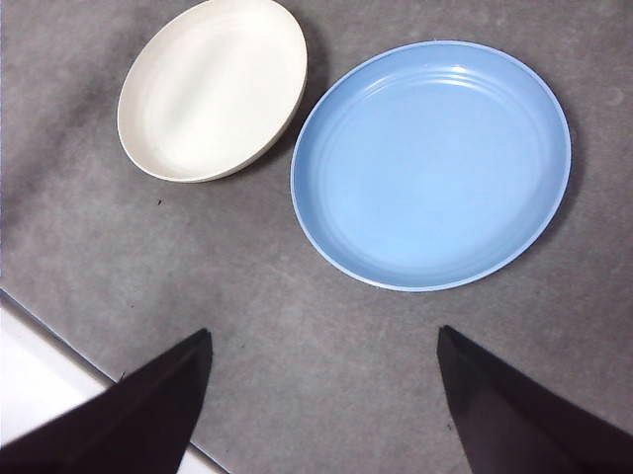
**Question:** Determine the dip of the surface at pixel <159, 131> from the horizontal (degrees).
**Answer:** 21°.

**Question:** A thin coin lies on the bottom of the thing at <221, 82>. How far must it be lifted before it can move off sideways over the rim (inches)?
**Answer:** 0.9 inches.

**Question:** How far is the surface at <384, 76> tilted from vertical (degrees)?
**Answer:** 50°.

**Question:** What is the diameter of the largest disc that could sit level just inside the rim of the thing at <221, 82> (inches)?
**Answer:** 7.1 inches.

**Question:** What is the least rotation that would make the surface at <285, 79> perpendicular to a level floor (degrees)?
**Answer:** 77°.

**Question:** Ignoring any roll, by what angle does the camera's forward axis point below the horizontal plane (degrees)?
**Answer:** 64°.

